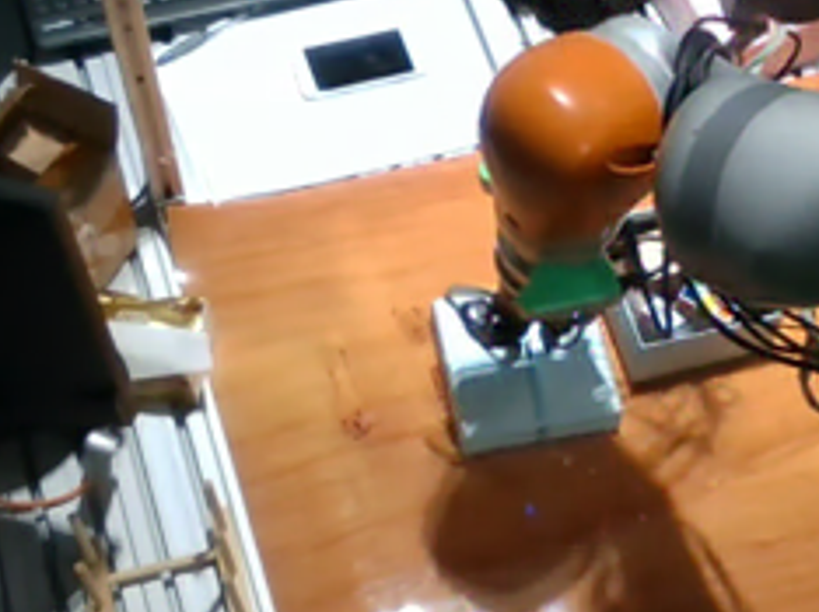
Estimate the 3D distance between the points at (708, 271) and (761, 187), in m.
0.07
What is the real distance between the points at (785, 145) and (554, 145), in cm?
18.9
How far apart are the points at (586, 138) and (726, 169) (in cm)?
14.7
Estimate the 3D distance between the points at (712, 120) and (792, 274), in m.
0.11
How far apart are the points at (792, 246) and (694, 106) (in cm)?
11.8
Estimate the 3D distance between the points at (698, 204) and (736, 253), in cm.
4.0
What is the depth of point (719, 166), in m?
0.93
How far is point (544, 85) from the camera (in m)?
1.04
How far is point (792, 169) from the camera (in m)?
0.91
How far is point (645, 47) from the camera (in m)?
1.10
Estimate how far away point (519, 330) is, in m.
1.38
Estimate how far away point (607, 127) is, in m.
1.04
